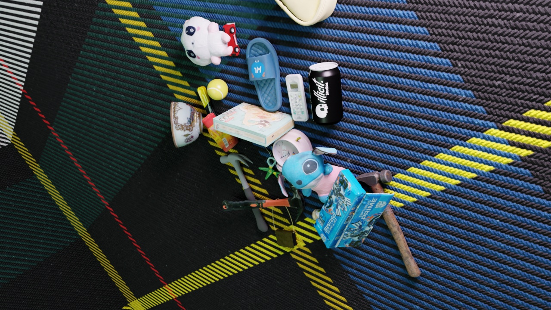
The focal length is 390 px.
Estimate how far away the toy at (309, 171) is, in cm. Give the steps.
Opposite edges: (333, 148), (305, 196)
Physical size ≈ 15.4 cm
Size in pixels = √((333 − 305)² + (196 − 148)²) = 56 px
Distance = focal length × physical size ÷ size in pixels = 390 × 15.4 ÷ 56 = 107.2 cm
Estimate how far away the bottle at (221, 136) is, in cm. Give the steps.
Opposite edges: (205, 117), (233, 147)
Physical size ≈ 13.7 cm
Size in pixels = √((233 − 205)² + (147 − 117)²) = 41 px
Distance = focal length × physical size ÷ size in pixels = 390 × 13.7 ÷ 41 = 130.3 cm
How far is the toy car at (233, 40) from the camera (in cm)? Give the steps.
Opposite edges: (228, 22), (234, 55)
Physical size ≈ 9.7 cm
Size in pixels = √((234 − 228)² + (55 − 22)²) = 34 px
Distance = focal length × physical size ÷ size in pixels = 390 × 9.7 ÷ 34 = 111.3 cm
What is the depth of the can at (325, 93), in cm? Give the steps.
Opposite edges: (323, 62), (328, 125)
Physical size ≈ 16.0 cm
Size in pixels = √((328 − 323)² + (125 − 62)²) = 63 px
Distance = focal length × physical size ÷ size in pixels = 390 × 16.0 ÷ 63 = 99.0 cm
